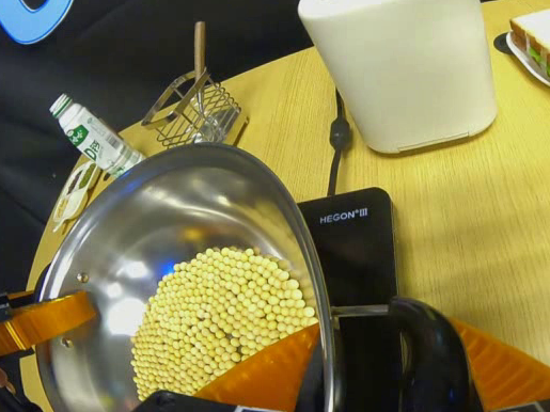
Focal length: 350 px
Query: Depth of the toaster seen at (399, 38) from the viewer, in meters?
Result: The camera sees the toaster seen at (399, 38) at a depth of 0.186 m.
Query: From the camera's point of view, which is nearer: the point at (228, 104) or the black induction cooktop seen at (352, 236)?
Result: From the camera's viewpoint, the closer of the point at (228, 104) and the black induction cooktop seen at (352, 236) is the black induction cooktop seen at (352, 236).
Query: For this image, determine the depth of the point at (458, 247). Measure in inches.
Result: Relative to the camera, the point at (458, 247) sits at a depth of 8.5 in.
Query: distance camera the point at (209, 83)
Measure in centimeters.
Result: The point at (209, 83) has a depth from the camera of 42.5 cm.
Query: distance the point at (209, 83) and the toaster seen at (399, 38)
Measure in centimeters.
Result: The point at (209, 83) and the toaster seen at (399, 38) are 29.8 cm apart.
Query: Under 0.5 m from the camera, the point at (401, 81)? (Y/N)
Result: Y
